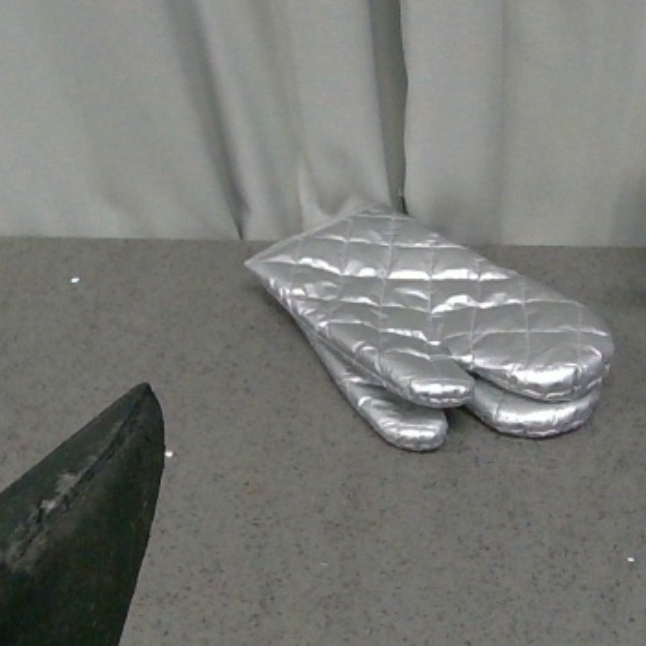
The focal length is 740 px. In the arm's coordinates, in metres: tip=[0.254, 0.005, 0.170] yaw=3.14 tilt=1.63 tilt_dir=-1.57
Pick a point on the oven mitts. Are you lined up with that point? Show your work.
Oven mitts: at (440, 331)
Where the gripper would land if lowered straight down: below the picture
Error right in the picture ≈ 0.030 m
Error up in the picture ≈ 0.368 m
Picture right, in the arm's axes = (cos(yaw), sin(yaw)) = (cos(3.14), sin(3.14)) = (-1.000, 0.002)
Picture up, in the arm's axes = (-sin(yaw), cos(yaw)) = (-0.002, -1.000)
Move = error right × picture right + error up × picture up = 0.030 × (-1.000, 0.002) + 0.368 × (-0.002, -1.000) = (-0.031, -0.368) m
Goal = tip + move = (0.254, 0.005) + (-0.031, -0.368) = (0.223, -0.363) m
Length of the move = √((-0.031)² + (-0.368)²) = 0.369 m
Lined up (within 0.02 m)? 0.369 ≥ 0.02, so no
